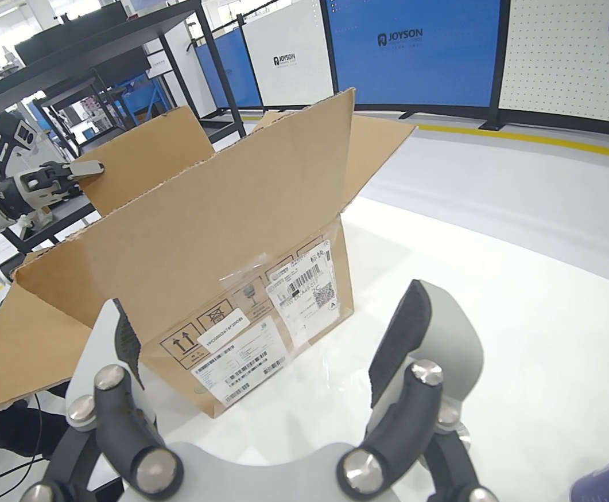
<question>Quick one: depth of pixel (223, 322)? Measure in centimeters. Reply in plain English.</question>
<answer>Its depth is about 25.1 centimeters.</answer>
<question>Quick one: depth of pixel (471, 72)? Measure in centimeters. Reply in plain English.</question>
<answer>Its depth is about 207.8 centimeters.</answer>
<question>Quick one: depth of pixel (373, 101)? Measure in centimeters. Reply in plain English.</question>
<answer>Its depth is about 276.4 centimeters.</answer>
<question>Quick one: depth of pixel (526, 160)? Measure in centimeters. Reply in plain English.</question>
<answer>Its depth is about 172.7 centimeters.</answer>
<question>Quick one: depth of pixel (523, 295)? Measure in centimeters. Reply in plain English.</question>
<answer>Its depth is about 35.3 centimeters.</answer>
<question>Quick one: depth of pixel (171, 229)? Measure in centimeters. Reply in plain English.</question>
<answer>Its depth is about 17.0 centimeters.</answer>
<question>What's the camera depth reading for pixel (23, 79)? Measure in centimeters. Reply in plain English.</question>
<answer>Somewhere near 56.2 centimeters.</answer>
